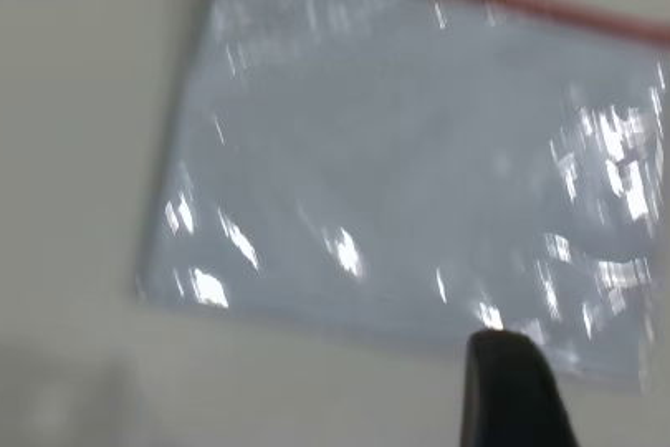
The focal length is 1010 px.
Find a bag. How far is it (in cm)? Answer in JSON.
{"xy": [412, 161], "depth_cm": 60.8}
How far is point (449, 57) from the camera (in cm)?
62.5
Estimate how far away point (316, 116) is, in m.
0.594
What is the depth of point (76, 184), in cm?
55.4
